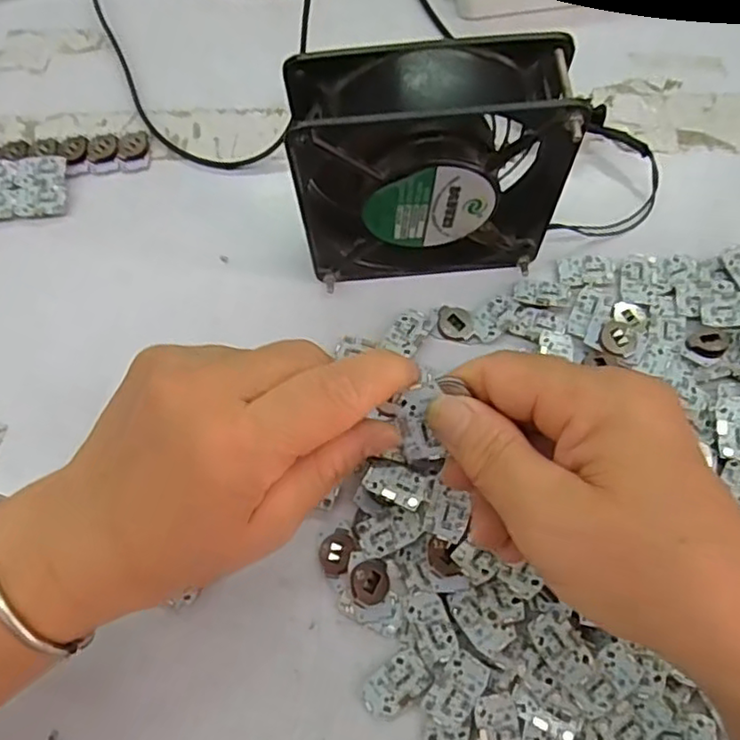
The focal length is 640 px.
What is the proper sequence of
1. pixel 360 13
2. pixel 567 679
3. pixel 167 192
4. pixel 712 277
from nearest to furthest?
pixel 567 679, pixel 712 277, pixel 167 192, pixel 360 13

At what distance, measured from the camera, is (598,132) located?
36.9cm

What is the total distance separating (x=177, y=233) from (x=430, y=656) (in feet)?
0.863

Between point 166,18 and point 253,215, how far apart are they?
6.63 inches

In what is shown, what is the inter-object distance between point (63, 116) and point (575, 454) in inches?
15.09

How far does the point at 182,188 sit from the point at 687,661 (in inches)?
13.52

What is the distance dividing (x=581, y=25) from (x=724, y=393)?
0.253 metres

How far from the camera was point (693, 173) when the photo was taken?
0.370m

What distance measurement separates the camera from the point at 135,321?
35.5cm

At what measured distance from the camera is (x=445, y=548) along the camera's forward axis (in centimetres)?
27.7

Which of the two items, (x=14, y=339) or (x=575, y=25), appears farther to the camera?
(x=575, y=25)

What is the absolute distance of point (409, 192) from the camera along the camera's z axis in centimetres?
28.5

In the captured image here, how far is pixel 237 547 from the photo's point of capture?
8.04 inches

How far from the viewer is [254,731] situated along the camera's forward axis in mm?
279

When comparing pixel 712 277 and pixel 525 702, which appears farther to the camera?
pixel 712 277

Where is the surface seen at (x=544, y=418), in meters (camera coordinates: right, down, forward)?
(0.054, 0.015, 0.199)

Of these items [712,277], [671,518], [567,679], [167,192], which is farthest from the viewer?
[167,192]

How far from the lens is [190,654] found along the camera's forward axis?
290 millimetres

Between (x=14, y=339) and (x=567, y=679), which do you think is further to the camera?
(x=14, y=339)

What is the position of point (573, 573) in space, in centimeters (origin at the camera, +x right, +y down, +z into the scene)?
(5.7, 5.7, 18.0)

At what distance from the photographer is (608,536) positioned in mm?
176

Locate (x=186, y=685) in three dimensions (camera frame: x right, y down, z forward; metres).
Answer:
(-0.082, 0.140, 0.286)

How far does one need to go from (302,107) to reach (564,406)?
0.570 feet
